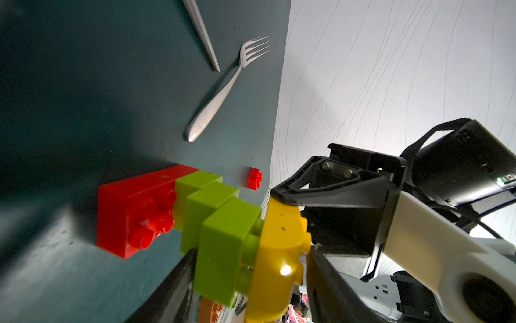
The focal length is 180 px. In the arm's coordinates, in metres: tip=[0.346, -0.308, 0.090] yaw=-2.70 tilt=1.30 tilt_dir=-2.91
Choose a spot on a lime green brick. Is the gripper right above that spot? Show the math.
Lime green brick: pixel (228, 241)
Where the gripper would land: (167, 231)
Offset right in the image ≈ -0.009 m, ignoring height (the point only appears right of the landing spot because of the viewpoint)
Offset up in the image ≈ 0.028 m, ignoring height (the point only appears below the landing spot because of the viewpoint)
Image right, in the arm's axes = (cos(yaw), sin(yaw)) = (cos(-2.70), sin(-2.70)) = (-0.904, -0.427)
Image up, in the arm's axes = (-sin(yaw), cos(yaw)) = (0.427, -0.904)
Move = offset right · image right + offset up · image up = -0.009 · (-0.904, -0.427) + 0.028 · (0.427, -0.904) = (0.020, -0.021) m
New position = tip + move = (0.346, -0.308) + (0.020, -0.021) = (0.366, -0.329) m
Distance to move = √(0.020² + (-0.021)²) = 0.029 m
Lined up (within 0.02 m)? 0.029 ≥ 0.02, so no
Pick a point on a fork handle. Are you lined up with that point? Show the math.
Fork handle: pixel (203, 118)
Where the gripper would land: (167, 231)
Offset right in the image ≈ 0.088 m
Offset up in the image ≈ 0.023 m
Image right, in the arm's axes = (cos(yaw), sin(yaw)) = (cos(-2.70), sin(-2.70)) = (-0.904, -0.427)
Image up, in the arm's axes = (-sin(yaw), cos(yaw)) = (0.427, -0.904)
Move = offset right · image right + offset up · image up = 0.088 · (-0.904, -0.427) + 0.023 · (0.427, -0.904) = (-0.070, -0.058) m
New position = tip + move = (0.346, -0.308) + (-0.070, -0.058) = (0.276, -0.366) m
Distance to move = √((-0.070)² + (-0.058)²) = 0.091 m
Lined up (within 0.02 m)? 0.091 ≥ 0.02, so no
